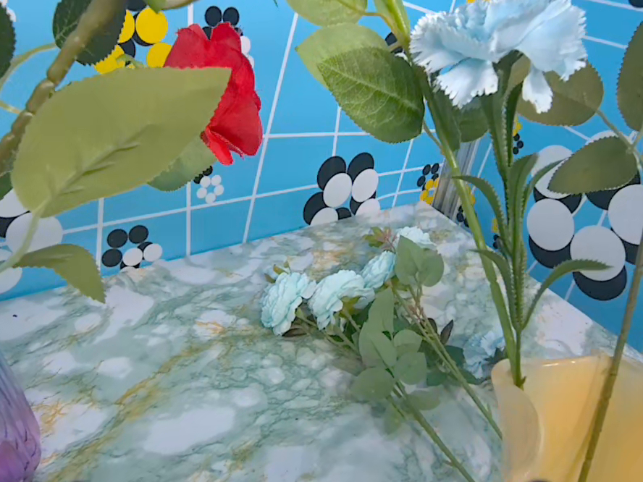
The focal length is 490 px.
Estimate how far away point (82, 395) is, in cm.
47.1
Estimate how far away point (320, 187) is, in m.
0.760
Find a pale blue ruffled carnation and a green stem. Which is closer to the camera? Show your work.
Pale blue ruffled carnation: pixel (528, 22), depth ~ 19.4 cm
Green stem: pixel (610, 381), depth ~ 27.2 cm
Comparison: 19.4 < 27.2
Closer: pale blue ruffled carnation
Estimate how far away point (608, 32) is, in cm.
66.5
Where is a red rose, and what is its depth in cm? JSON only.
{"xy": [234, 127], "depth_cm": 28.0}
